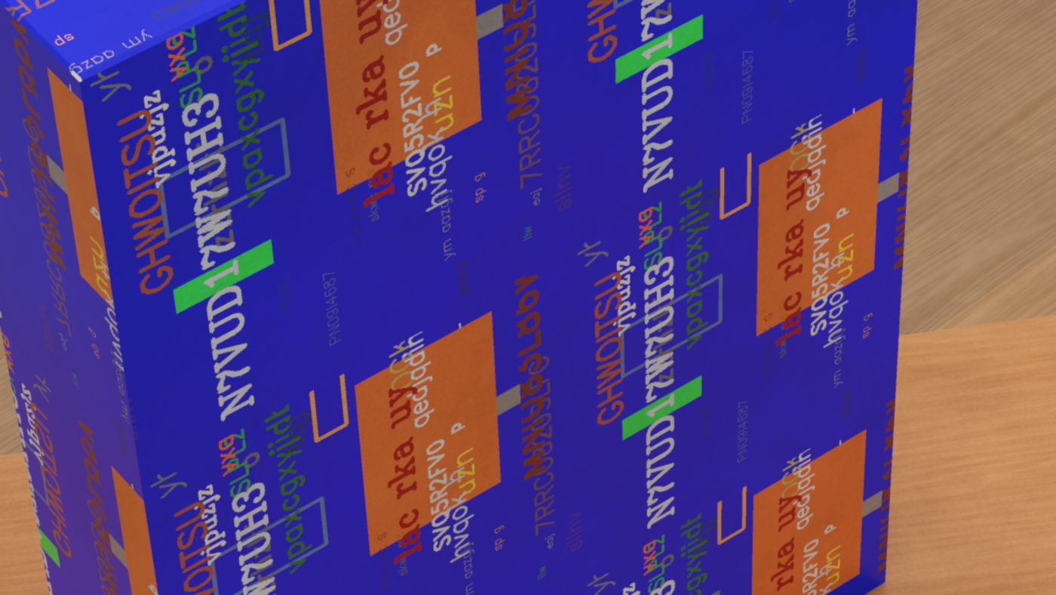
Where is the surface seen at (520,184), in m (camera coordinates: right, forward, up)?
(-0.001, 0.721, 0.022)

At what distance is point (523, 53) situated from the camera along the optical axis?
0.700 m

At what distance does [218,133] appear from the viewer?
660 millimetres

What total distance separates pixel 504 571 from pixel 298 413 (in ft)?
0.298

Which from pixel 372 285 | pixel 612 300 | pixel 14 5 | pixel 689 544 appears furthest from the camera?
pixel 689 544

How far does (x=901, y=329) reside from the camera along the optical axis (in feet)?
7.665

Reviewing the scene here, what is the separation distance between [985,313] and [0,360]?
103.0 cm

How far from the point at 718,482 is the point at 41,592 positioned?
0.179 metres

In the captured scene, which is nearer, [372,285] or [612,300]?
[372,285]

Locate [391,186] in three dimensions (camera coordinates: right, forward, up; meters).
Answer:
(-0.025, 0.698, 0.021)

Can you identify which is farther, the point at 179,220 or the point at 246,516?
the point at 246,516

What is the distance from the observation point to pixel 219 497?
71.9 centimetres

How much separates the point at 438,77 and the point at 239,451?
0.275 ft

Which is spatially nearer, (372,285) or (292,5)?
(292,5)

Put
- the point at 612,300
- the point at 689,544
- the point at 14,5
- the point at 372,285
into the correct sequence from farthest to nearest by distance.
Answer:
the point at 689,544
the point at 612,300
the point at 372,285
the point at 14,5

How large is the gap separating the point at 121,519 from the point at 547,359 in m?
0.095

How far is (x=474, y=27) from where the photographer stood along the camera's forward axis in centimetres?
68.7

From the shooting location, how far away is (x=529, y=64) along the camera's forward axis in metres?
0.702

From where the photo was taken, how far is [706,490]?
82.4 centimetres

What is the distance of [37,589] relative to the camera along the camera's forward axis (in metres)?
0.903

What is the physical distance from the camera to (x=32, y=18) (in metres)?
0.643

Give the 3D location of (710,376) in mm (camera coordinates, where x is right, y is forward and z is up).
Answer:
(39, 799, -17)

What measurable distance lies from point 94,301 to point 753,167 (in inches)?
6.09
